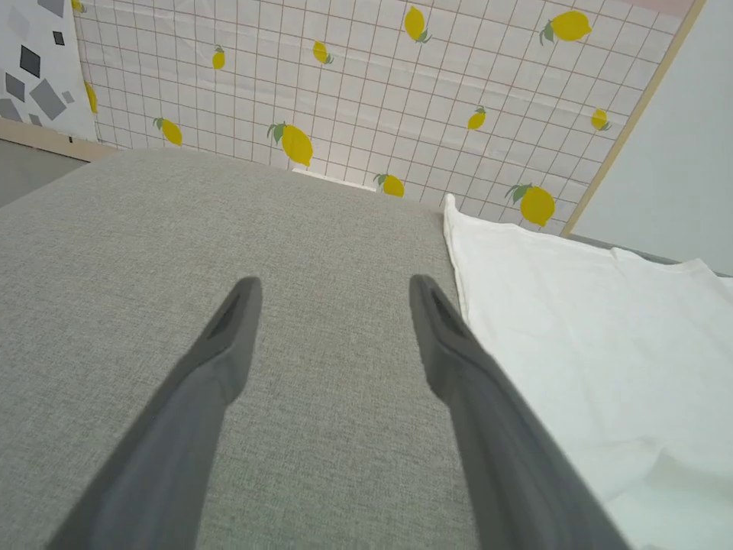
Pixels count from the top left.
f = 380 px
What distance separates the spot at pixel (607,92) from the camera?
approximately 30.3 in
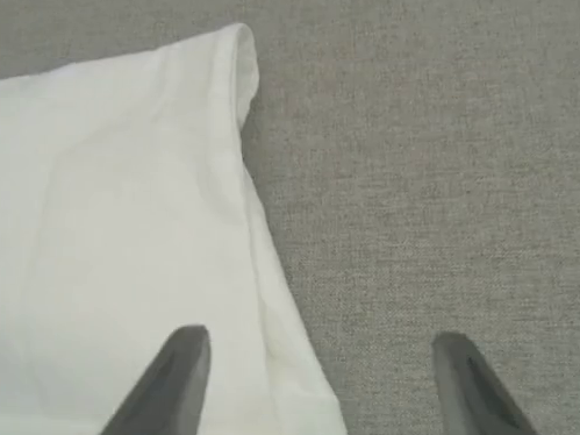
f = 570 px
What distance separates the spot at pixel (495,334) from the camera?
approximately 6.2 in
